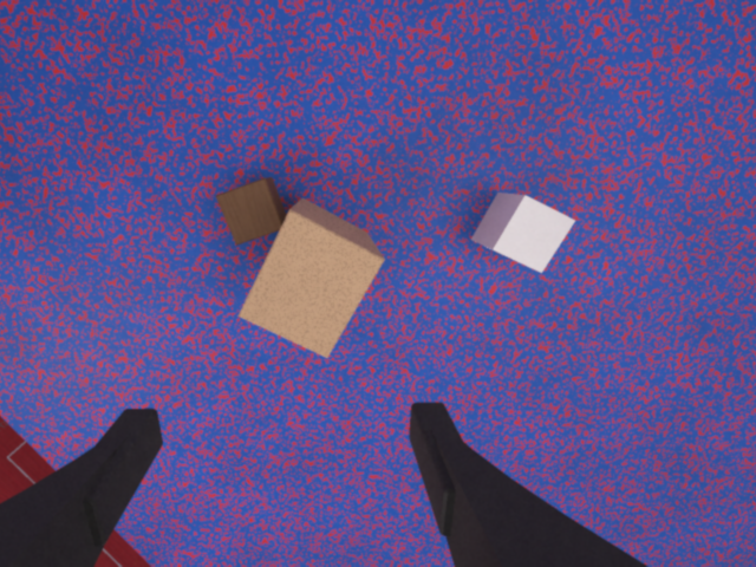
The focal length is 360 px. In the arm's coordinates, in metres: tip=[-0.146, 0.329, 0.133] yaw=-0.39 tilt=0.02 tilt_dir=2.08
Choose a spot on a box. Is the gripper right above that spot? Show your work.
Box: pixel (312, 278)
Going straight down, the gripper lands at: (307, 295)
Gap right in the image: about 0.003 m
Gap up in the image: about 0.010 m
Image right, in the arm's axes = (cos(yaw), sin(yaw)) = (cos(-0.39), sin(-0.39)) = (0.925, -0.380)
Image up, in the arm's axes = (-sin(yaw), cos(yaw)) = (0.380, 0.925)
Move = gap right * image right + gap up * image up = 0.003 * (0.925, -0.380) + 0.010 * (0.380, 0.925) = (0.007, 0.008) m
Target = tip + move = (-0.146, 0.329) + (0.007, 0.008) = (-0.139, 0.337) m
Length of the move = sqrt(0.007^2 + 0.008^2) = 0.011 m
Lined up (within 0.02 m)? 0.011 < 0.02, so yes
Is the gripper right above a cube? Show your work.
Cube: pixel (252, 210)
Going straight down, the gripper lands at: (307, 295)
Gap right in the image: about -0.038 m
Gap up in the image: about 0.038 m
Image right, in the arm's axes = (cos(yaw), sin(yaw)) = (cos(-0.39), sin(-0.39)) = (0.925, -0.380)
Image up, in the arm's axes = (-sin(yaw), cos(yaw)) = (0.380, 0.925)
Move = gap right * image right + gap up * image up = -0.038 * (0.925, -0.380) + 0.038 * (0.380, 0.925) = (-0.021, 0.050) m
Target = tip + move = (-0.146, 0.329) + (-0.021, 0.050) = (-0.167, 0.379) m
Length of the move = sqrt((-0.021)^2 + 0.050^2) = 0.054 m
Lined up (within 0.02 m)? 0.054 >= 0.02, so no
